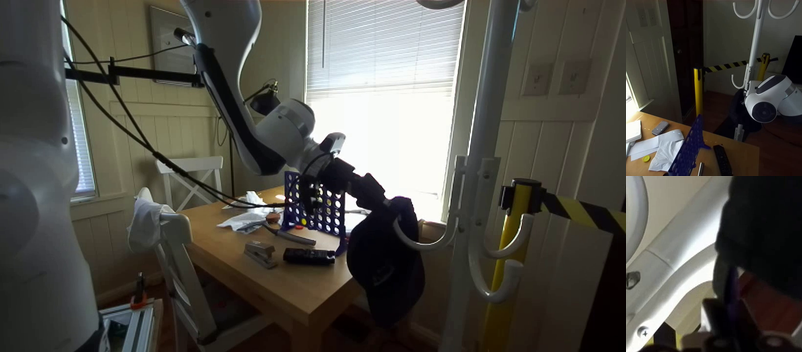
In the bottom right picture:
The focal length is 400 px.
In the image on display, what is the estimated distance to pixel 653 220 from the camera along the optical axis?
5.559 feet

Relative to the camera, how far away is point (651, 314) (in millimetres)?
260

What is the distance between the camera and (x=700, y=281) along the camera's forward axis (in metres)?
0.276

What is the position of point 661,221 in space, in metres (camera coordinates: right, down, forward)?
(-0.228, -0.181, 1.716)

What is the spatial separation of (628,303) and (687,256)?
0.170ft

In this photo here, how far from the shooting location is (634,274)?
27.5 cm

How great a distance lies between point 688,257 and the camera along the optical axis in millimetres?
279

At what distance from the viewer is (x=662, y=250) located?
0.926 ft

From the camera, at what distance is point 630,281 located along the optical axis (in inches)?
10.77

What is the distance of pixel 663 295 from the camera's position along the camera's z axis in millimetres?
267

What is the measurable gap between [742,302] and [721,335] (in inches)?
1.22

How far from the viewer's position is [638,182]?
0.298 meters

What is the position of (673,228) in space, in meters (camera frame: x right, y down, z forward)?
(-0.030, -0.026, 0.294)

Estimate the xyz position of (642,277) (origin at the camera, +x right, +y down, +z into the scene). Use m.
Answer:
(-0.049, 0.009, 0.274)
